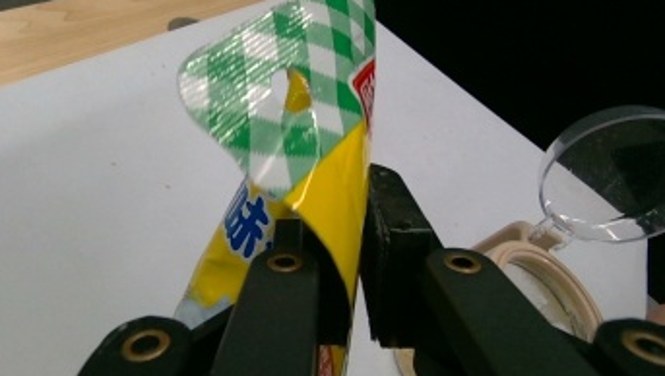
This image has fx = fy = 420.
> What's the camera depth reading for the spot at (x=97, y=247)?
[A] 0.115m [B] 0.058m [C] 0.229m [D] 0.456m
C
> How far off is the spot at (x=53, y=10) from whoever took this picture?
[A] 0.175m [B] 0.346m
B
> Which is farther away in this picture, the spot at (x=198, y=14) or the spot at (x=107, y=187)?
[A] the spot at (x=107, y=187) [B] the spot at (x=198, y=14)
B
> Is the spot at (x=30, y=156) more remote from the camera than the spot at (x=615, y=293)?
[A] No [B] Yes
A
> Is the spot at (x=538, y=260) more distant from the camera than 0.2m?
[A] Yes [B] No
A
